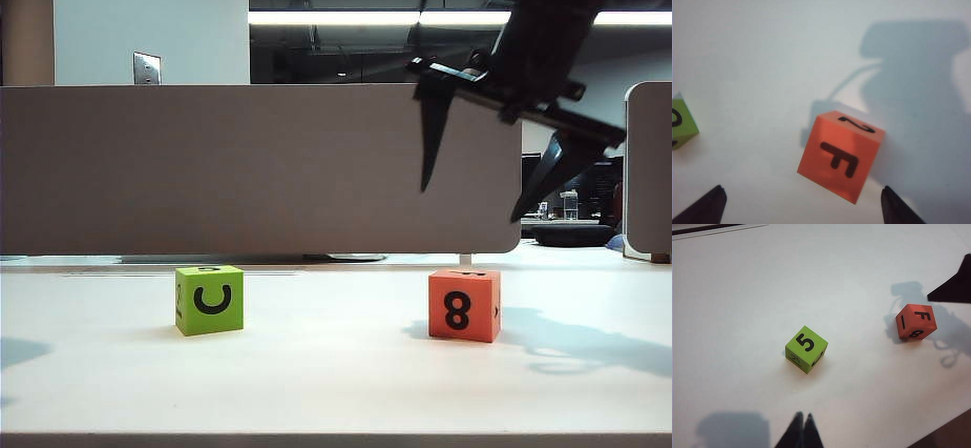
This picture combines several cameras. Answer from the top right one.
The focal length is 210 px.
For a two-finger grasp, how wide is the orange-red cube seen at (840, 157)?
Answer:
approximately 4.9 cm
